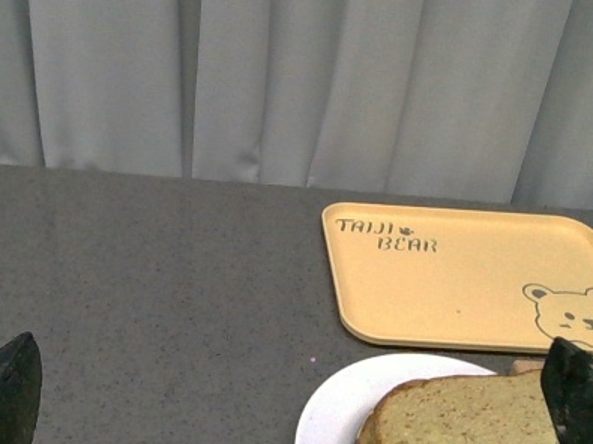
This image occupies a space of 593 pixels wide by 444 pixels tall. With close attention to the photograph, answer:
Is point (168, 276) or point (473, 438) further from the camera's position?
point (168, 276)

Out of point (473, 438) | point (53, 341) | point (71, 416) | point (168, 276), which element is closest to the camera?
point (473, 438)

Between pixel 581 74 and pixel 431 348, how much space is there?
38.8 cm

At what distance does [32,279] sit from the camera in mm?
540

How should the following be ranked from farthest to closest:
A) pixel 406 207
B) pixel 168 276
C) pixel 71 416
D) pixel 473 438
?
1. pixel 406 207
2. pixel 168 276
3. pixel 71 416
4. pixel 473 438

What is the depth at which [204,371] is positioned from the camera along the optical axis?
46.7cm

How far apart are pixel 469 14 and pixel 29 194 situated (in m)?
0.523

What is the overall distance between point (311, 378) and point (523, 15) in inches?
17.34

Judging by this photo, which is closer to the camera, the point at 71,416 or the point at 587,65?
the point at 71,416

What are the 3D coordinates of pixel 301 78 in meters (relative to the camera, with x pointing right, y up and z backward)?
(0.004, 0.161, -0.685)

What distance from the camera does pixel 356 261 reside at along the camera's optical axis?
624mm

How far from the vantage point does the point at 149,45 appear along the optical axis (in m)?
0.655

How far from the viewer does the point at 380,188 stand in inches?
30.01

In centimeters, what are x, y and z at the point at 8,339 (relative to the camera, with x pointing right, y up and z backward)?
(-23.7, -9.7, -46.8)

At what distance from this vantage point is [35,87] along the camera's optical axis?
0.688m

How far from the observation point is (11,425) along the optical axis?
3.22 inches

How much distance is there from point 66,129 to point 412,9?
416 millimetres

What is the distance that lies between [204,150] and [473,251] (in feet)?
1.079

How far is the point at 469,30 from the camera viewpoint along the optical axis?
2.173ft

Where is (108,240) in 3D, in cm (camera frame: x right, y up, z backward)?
(-19.6, -1.9, -60.9)

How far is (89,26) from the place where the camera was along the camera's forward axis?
2.100ft

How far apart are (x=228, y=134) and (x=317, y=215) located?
14.3cm
